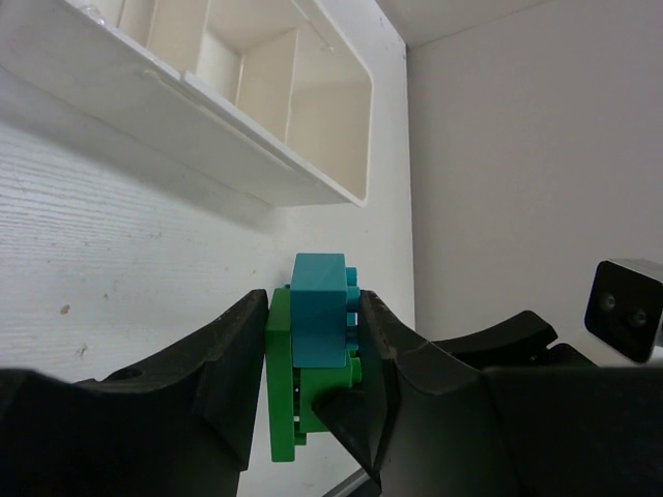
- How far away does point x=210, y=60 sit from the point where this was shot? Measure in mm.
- Roughly 336 mm
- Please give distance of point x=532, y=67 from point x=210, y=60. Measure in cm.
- Roughly 59 cm
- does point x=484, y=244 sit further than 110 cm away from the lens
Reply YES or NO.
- NO
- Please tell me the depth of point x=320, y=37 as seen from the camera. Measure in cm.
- Roughly 34 cm
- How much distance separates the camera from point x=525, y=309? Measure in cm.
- Roughly 65 cm
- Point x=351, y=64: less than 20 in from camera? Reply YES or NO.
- YES
